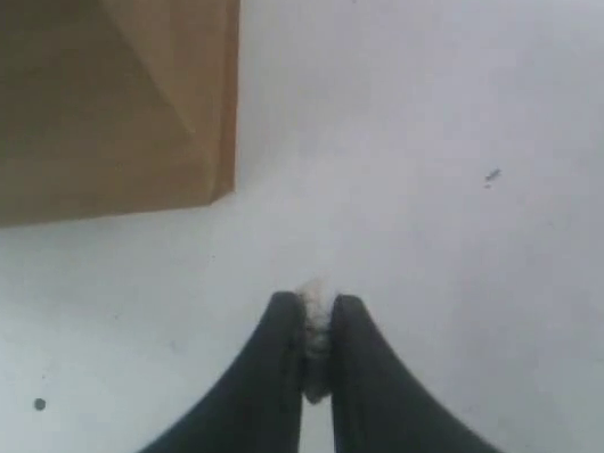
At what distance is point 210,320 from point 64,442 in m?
0.07

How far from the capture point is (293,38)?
0.834 ft

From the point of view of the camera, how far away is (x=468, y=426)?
0.23 metres

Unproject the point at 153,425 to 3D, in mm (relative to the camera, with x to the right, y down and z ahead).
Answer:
(-58, 77, 228)

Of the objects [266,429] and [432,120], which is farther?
[432,120]

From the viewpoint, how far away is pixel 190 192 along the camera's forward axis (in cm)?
21.6

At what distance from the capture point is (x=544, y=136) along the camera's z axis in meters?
0.25

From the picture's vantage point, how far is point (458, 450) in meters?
0.07

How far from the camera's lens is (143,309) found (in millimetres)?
235

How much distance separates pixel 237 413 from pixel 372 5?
22.6cm

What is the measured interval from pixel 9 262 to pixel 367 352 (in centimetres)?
19.3

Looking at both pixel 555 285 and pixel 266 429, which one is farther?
pixel 555 285

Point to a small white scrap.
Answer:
(313, 296)

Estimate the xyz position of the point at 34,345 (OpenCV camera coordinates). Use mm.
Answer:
(-106, 47, 231)

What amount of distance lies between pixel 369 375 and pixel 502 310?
17.2 cm

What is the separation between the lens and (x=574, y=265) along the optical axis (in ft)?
0.80

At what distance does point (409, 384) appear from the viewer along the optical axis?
0.08 meters
